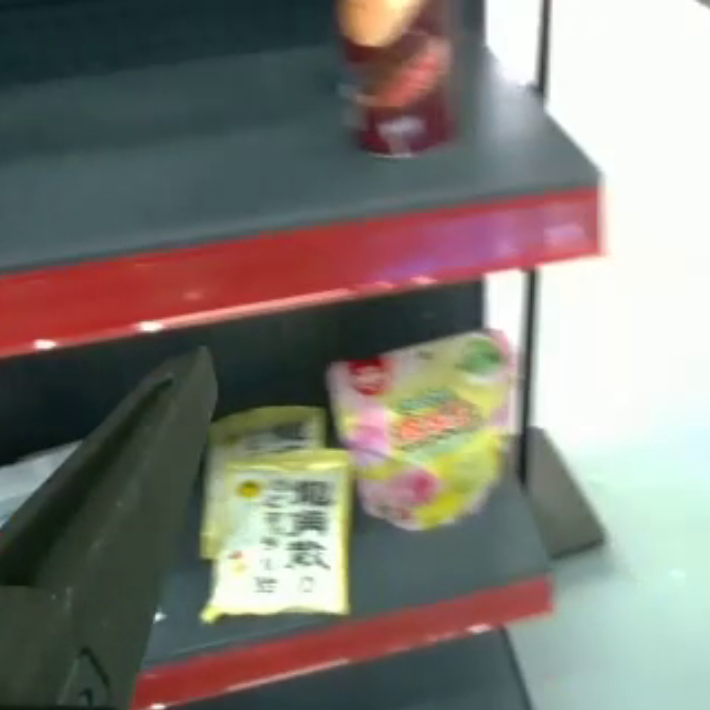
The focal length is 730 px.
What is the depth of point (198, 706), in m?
1.05
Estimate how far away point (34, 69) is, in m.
0.58
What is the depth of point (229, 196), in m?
0.42
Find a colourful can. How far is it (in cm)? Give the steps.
Position in the image: (400, 56)
Edge pixels: (350, 79), (450, 76)
Size in the image = √((450 - 350)² + (79 - 76)²) = 100 px
True size ≈ 5.9 cm
Distance = focal length · true size / size in the image = 730 · 5.9 / 100 = 43.1 cm
